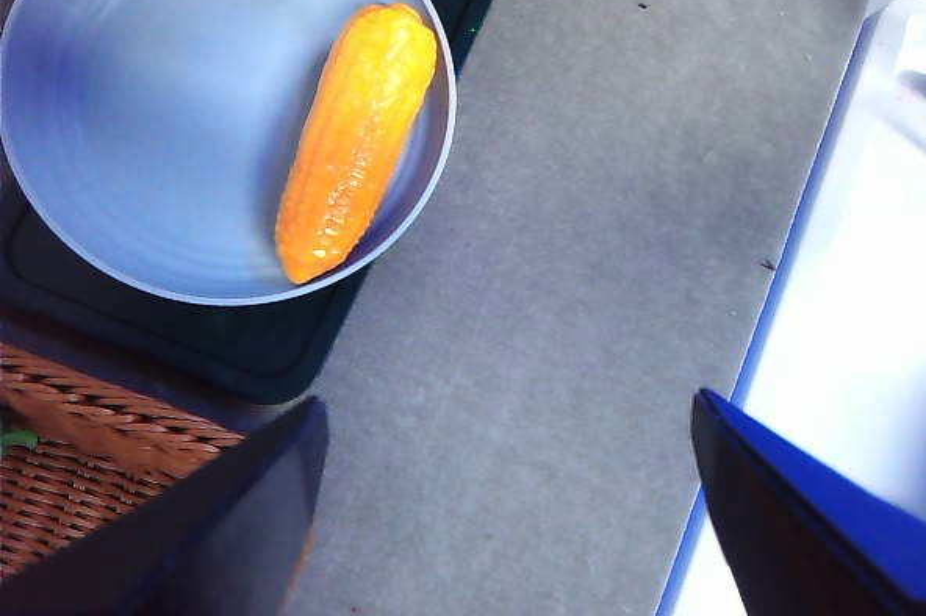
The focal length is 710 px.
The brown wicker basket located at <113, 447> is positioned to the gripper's left.
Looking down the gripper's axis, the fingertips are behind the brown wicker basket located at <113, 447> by 0.150 m.
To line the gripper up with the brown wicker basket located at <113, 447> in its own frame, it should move 0.171 m left and 0.118 m down.
